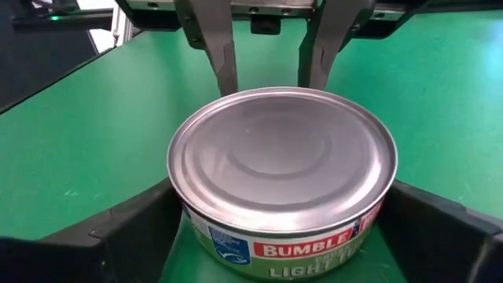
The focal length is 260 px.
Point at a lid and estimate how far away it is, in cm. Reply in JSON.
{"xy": [281, 153], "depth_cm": 9.1}
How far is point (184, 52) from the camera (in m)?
0.297
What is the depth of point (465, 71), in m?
0.209
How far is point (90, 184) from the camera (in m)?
0.137
